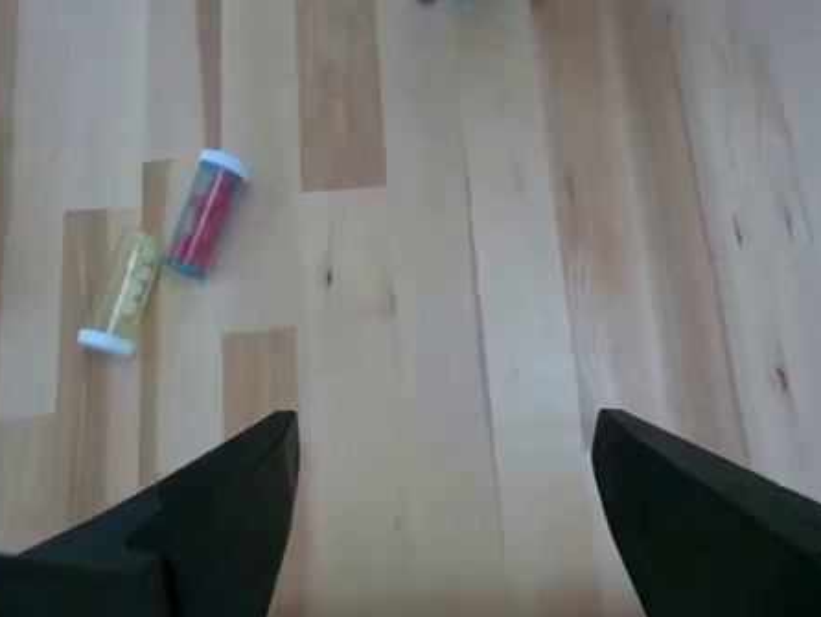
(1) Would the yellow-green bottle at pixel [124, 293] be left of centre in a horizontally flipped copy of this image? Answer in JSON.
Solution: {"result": "no"}
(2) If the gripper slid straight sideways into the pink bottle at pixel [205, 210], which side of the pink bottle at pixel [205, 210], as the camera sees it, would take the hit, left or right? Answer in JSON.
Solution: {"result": "right"}
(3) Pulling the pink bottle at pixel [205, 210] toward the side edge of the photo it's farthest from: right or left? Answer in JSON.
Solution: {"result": "right"}
